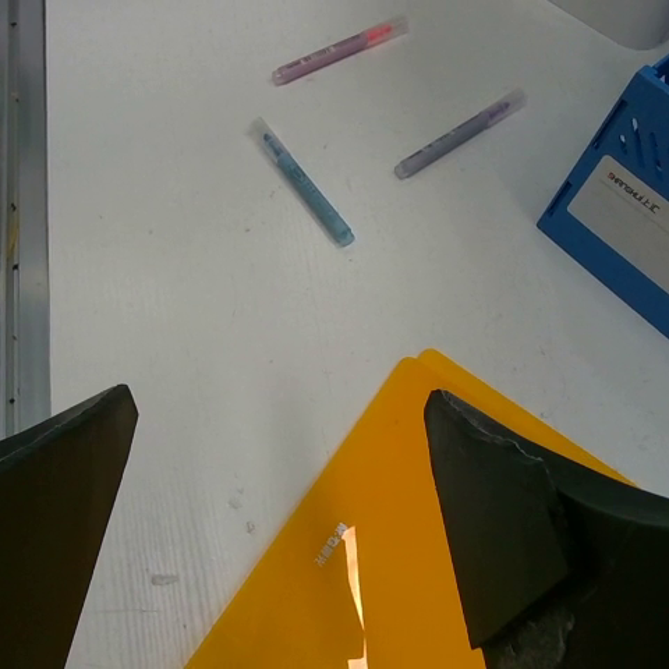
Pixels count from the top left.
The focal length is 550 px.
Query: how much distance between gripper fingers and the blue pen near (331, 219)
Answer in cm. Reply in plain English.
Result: The blue pen near (331, 219) sits 23.8 cm from the gripper's fingertips.
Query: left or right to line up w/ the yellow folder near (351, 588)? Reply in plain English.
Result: The yellow folder near (351, 588) lies to the gripper's right.
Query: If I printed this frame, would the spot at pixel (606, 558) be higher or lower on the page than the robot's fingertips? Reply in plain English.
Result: In the frame, the spot at pixel (606, 558) appears lower than the robot's fingertips.
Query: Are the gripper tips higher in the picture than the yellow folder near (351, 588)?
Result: Yes.
